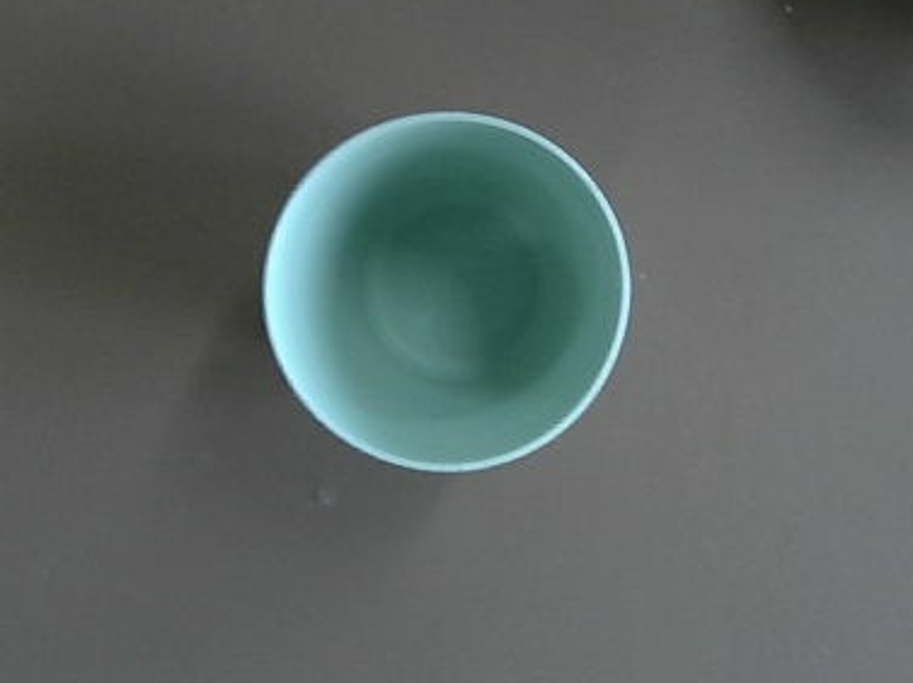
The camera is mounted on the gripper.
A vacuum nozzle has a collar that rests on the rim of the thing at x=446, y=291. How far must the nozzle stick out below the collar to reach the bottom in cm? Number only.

8

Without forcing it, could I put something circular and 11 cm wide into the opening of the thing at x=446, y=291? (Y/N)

N

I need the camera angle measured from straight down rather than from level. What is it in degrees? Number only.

4

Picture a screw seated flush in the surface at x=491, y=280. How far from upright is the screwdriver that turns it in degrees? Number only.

1

